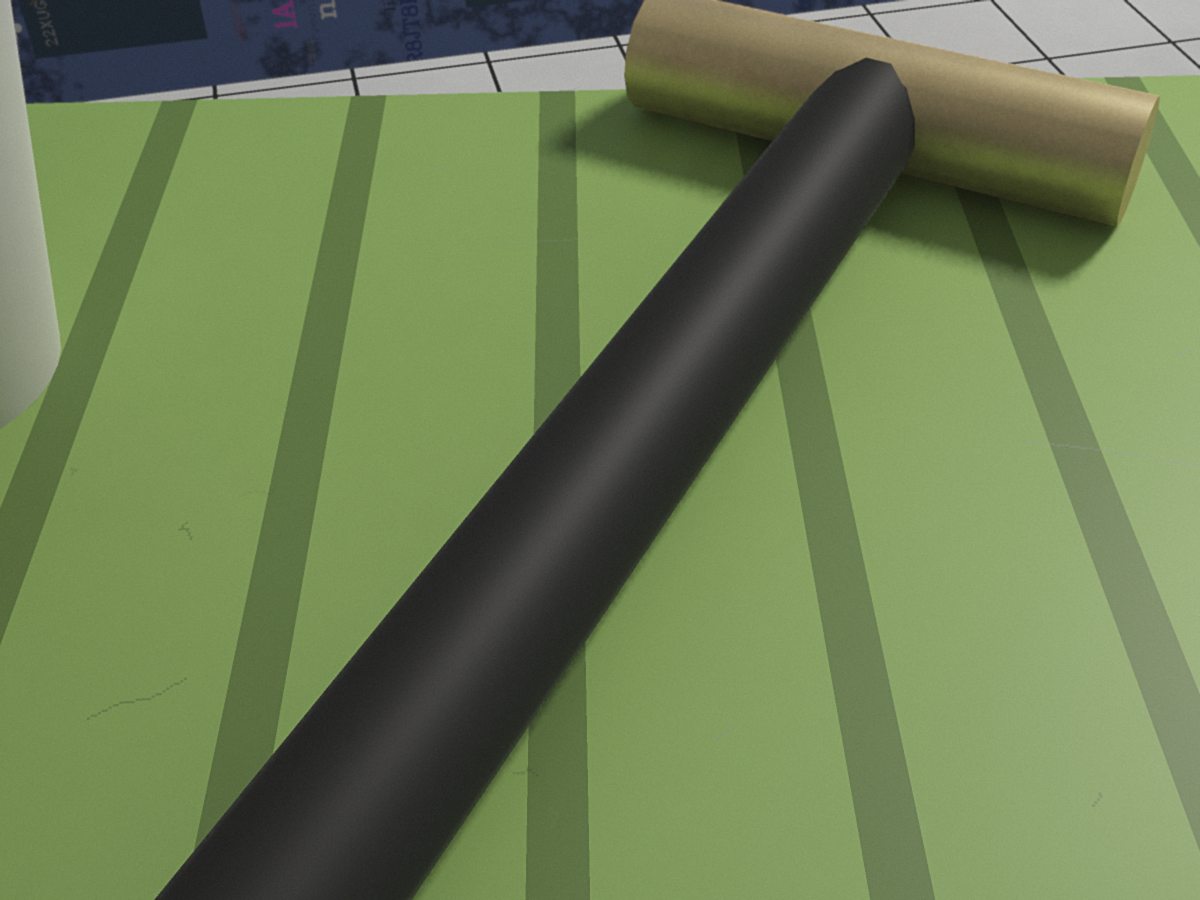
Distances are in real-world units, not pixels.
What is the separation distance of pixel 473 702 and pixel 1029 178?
0.172 meters

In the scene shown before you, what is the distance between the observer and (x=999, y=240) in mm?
296

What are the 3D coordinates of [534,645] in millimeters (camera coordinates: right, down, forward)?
(-9, 26, 194)

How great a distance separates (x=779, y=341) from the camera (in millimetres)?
251

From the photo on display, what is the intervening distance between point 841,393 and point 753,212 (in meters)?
0.036

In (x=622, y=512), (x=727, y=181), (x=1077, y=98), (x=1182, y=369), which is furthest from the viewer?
(x=727, y=181)

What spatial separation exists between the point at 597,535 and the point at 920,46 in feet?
0.496

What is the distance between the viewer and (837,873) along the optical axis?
191mm

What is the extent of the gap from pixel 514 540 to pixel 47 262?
116 millimetres

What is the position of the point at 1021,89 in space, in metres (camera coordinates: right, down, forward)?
(0.085, -0.072, 0.289)

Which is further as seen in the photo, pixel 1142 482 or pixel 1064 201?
pixel 1064 201

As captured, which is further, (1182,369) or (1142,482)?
(1182,369)

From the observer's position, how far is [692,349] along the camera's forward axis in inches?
9.16

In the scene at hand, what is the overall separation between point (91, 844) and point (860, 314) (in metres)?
0.166

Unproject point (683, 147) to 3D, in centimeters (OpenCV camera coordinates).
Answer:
(1.9, -6.8, 32.4)

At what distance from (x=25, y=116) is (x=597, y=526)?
0.400 ft

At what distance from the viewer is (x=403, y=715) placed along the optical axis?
18.0 centimetres

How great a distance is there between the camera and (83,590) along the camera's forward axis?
0.229 m

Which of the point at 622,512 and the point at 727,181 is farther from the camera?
the point at 727,181

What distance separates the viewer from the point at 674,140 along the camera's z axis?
0.326 metres

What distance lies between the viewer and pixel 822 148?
10.82 inches

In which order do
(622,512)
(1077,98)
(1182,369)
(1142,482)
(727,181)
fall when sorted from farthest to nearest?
(727,181), (1077,98), (1182,369), (1142,482), (622,512)

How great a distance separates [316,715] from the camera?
0.597ft
